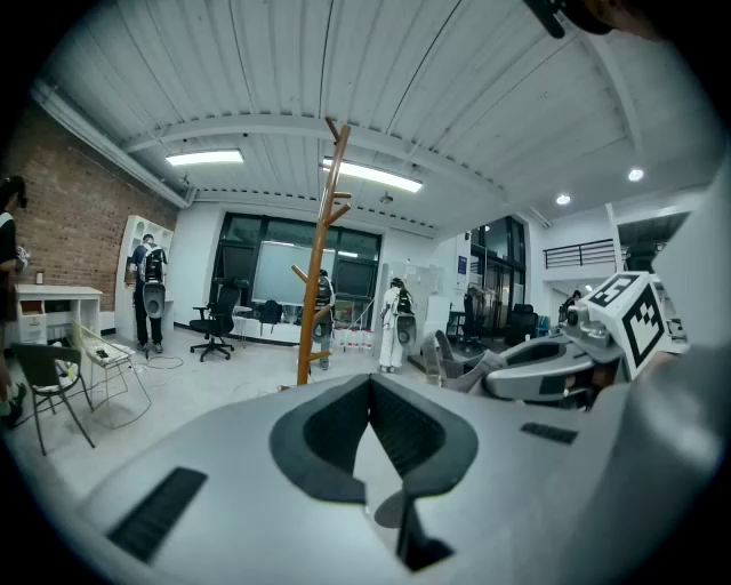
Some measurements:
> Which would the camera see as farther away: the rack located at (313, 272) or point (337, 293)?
point (337, 293)
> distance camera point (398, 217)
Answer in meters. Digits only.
3.30
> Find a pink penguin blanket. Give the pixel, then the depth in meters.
Pink penguin blanket not found
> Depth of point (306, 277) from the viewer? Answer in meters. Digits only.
0.47
